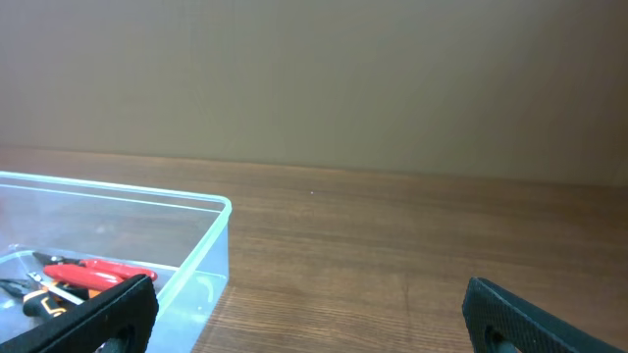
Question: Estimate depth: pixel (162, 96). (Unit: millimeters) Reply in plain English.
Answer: The camera sees pixel (162, 96) at a depth of 618 millimetres.

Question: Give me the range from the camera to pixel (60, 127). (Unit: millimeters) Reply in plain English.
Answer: Judging by eye, pixel (60, 127) is 675 millimetres from the camera.

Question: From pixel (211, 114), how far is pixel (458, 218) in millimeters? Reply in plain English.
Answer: As the crow flies, pixel (211, 114) to pixel (458, 218) is 481 millimetres.

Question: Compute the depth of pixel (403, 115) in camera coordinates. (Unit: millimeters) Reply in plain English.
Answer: The z-distance from the camera to pixel (403, 115) is 583 millimetres.

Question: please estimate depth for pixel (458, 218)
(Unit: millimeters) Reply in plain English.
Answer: From the lens, pixel (458, 218) is about 487 millimetres away.

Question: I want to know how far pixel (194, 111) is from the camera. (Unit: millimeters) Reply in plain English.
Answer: From the viewpoint of this photo, pixel (194, 111) is 624 millimetres away.

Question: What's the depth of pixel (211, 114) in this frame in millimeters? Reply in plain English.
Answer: Measured from the camera, pixel (211, 114) is 623 millimetres away.

